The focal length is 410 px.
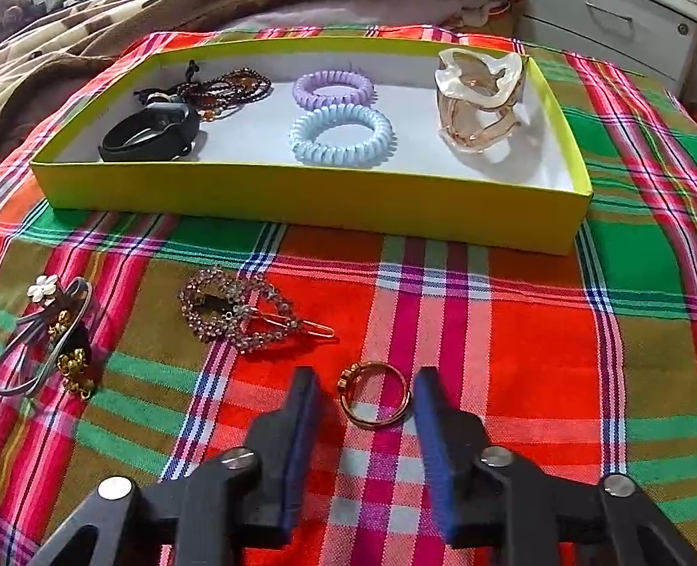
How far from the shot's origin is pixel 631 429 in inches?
4.27

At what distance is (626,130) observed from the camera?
0.721 ft

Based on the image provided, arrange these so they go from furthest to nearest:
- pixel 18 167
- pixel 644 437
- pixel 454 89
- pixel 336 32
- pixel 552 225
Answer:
pixel 336 32 > pixel 18 167 > pixel 454 89 > pixel 552 225 > pixel 644 437

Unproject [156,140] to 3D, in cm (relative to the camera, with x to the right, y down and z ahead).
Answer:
(-10.2, -7.5, 19.1)

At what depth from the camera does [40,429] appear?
0.116m

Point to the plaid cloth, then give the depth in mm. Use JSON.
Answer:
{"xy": [664, 363], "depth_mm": 120}

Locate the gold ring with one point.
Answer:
(374, 396)

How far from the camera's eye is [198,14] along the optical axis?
1.510 feet

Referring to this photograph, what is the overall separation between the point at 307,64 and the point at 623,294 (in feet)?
0.779

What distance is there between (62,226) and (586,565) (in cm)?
25.6

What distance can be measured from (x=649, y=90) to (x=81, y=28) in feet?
3.267

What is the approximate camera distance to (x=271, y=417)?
9.4 cm

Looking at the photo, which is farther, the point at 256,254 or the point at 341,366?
the point at 256,254

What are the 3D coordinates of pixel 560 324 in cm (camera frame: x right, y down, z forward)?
(7.7, 1.6, 13.5)

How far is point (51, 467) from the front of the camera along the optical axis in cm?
10.7

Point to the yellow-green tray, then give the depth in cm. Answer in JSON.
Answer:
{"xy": [313, 197], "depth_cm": 15.6}

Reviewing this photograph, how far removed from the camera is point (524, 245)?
0.508ft

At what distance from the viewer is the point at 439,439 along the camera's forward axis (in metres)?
0.087

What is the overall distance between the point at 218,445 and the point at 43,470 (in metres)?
0.073

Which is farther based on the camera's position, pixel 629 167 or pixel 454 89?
pixel 629 167
